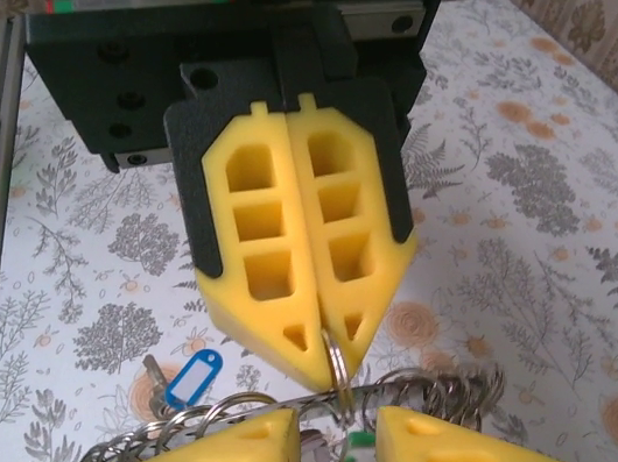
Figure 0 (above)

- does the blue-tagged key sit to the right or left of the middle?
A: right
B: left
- B
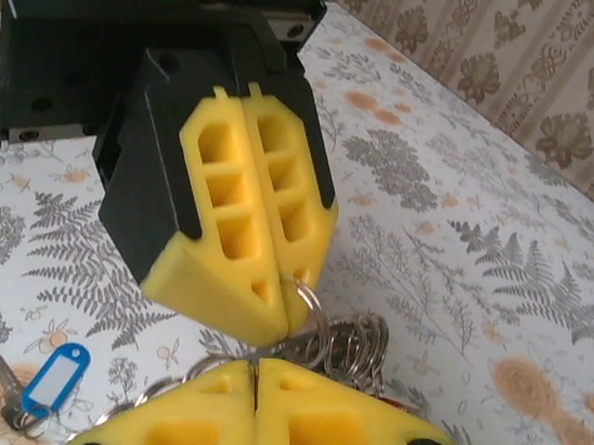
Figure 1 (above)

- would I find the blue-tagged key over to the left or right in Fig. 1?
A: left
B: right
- A
